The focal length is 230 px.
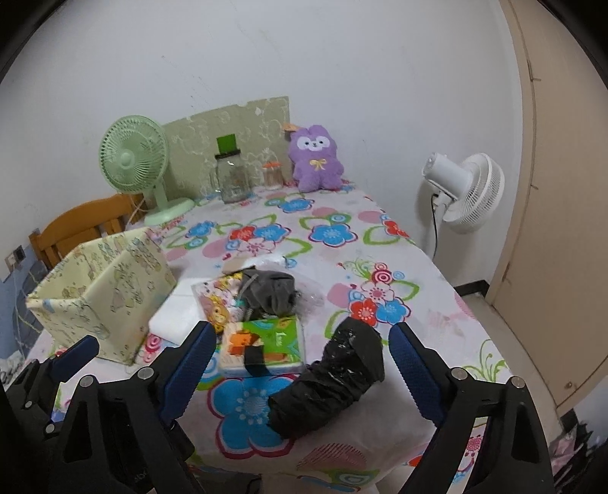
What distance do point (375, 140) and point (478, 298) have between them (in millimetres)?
1110

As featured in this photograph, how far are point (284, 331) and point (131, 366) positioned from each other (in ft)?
0.61

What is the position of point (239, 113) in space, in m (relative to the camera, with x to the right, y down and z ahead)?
(-0.194, -0.452, 0.599)

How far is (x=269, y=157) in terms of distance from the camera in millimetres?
687

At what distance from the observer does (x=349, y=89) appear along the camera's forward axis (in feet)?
1.90

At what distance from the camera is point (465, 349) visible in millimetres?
173

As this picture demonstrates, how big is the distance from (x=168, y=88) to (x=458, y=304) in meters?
0.90

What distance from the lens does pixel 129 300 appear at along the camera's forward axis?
208 mm

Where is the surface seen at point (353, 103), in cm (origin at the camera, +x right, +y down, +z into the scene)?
(16.0, -49.3, 60.7)

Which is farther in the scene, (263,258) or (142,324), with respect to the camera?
(263,258)

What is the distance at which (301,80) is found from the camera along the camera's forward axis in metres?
0.56

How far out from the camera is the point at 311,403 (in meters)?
0.14

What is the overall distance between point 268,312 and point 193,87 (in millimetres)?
734

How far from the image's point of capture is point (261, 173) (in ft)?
2.34

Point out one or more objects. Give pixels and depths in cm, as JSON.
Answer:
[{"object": "white floor fan", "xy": [464, 190], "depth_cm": 57.4}, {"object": "black plastic roll", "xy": [331, 380], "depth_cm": 15.0}, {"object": "yellow cartoon-print fabric box", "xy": [103, 293], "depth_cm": 16.8}, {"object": "green tissue pack", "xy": [266, 342], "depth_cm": 19.1}, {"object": "cartoon-print pack", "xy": [215, 304], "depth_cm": 21.2}]

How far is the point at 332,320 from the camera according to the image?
0.768 ft

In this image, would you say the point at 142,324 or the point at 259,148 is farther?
the point at 259,148

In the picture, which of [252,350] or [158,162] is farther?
[158,162]
